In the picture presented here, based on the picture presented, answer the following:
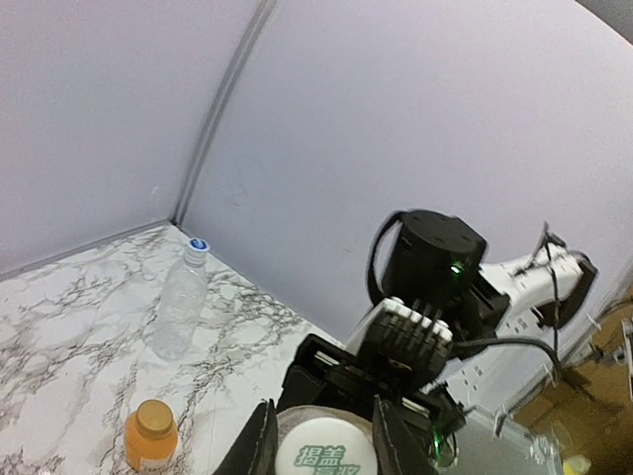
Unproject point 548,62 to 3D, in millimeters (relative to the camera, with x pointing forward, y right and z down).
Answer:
(496, 452, -362)

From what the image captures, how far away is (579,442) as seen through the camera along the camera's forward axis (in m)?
1.703

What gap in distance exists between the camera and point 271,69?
0.696m

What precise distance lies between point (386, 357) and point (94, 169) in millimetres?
634

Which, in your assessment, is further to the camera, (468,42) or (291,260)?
(291,260)

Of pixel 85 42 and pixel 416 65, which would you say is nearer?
pixel 85 42

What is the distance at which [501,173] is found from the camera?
592 millimetres

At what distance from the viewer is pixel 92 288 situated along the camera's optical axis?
50.5cm

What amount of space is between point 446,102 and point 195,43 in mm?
525

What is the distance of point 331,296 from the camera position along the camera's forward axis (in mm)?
781

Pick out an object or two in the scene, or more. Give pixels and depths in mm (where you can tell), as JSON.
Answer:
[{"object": "orange juice bottle", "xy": [151, 437], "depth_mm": 273}, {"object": "tall clear bottle", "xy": [180, 302]}]

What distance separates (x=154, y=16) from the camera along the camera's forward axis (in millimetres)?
440

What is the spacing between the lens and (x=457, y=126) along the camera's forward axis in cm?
59.9

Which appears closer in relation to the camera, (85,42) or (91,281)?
(85,42)

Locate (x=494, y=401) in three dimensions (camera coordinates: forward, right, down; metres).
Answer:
(0.714, 0.439, 0.403)

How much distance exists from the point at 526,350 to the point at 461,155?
47.5 cm

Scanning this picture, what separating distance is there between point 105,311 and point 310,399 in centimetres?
48.3

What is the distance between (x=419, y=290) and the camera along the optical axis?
222 mm
